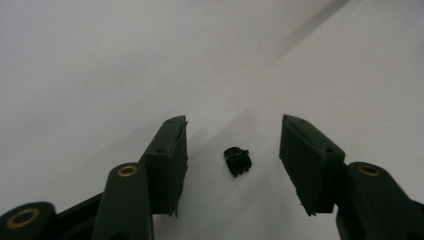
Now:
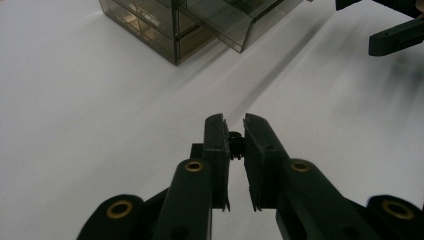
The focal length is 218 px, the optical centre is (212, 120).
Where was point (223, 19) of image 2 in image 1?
out of view
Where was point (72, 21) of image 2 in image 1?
out of view
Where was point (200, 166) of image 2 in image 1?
on the gripper
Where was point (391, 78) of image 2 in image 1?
out of view
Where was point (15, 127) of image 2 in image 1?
[19, 13]
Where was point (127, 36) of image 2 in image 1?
out of view
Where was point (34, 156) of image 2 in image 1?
[41, 47]
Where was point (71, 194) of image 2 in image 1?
[85, 96]
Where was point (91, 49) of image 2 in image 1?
out of view
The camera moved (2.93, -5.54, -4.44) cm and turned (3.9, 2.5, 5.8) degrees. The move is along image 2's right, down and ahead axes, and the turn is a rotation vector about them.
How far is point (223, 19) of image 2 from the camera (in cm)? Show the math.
Match in image 1: out of view, so can't triangulate
Depth by eye ≈ 16.8 cm
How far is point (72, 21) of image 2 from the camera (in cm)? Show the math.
Match in image 1: out of view, so can't triangulate
Depth by eye ≈ 26.7 cm
